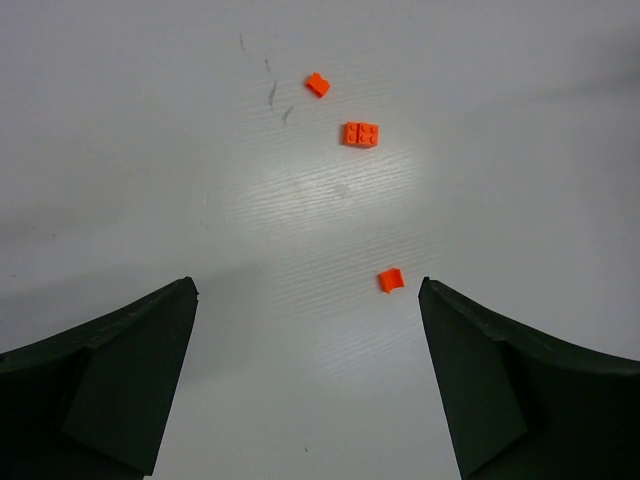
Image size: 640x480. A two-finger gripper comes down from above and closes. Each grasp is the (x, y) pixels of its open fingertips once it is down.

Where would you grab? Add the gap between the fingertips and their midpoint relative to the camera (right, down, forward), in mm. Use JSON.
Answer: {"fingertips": [[357, 160], [360, 111]], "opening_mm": 38, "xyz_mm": [27, -81, 306]}

